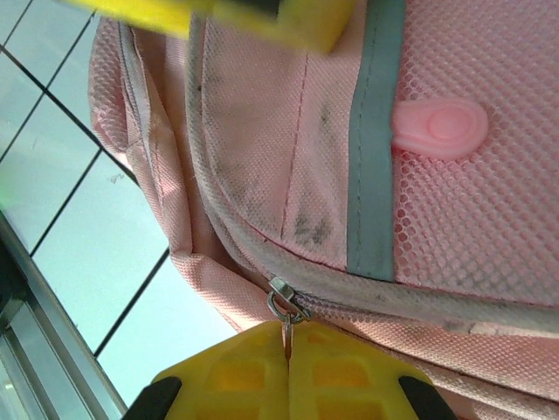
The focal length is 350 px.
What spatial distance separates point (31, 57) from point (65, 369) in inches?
10.62

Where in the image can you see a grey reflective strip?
(371, 149)

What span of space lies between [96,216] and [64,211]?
0.04m

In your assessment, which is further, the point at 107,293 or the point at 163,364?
the point at 107,293

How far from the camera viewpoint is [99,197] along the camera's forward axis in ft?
0.77

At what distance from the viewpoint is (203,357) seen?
0.07 meters

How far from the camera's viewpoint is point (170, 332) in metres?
0.19

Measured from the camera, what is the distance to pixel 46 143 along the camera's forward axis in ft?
0.90

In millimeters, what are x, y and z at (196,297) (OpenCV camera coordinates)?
(-45, 46, 189)

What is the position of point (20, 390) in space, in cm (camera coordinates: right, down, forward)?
(-17.4, 11.9, 23.0)

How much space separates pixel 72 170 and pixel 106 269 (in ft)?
0.29

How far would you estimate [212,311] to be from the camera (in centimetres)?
18.3

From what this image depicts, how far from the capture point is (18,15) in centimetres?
33.0

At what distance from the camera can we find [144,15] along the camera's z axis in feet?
0.36

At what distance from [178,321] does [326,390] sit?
5.84 inches

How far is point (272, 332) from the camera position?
8.3cm

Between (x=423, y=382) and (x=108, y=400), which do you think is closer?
(x=423, y=382)

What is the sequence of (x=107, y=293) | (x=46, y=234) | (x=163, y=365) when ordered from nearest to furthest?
(x=163, y=365), (x=107, y=293), (x=46, y=234)
